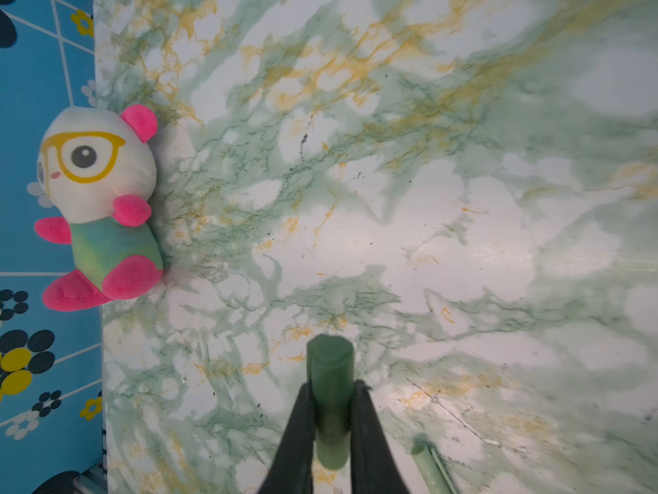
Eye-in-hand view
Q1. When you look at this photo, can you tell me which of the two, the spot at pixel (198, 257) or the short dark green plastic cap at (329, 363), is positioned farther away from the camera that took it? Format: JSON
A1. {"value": "spot at pixel (198, 257)"}

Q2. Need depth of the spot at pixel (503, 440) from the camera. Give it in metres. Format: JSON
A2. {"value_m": 0.192}

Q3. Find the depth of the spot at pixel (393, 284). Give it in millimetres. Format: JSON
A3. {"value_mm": 216}

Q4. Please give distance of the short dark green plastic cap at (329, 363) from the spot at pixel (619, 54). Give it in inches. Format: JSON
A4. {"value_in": 9.0}

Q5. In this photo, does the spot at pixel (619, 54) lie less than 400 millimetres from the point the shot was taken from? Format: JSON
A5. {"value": true}

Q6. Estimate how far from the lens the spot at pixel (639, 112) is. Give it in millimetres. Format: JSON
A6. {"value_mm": 153}

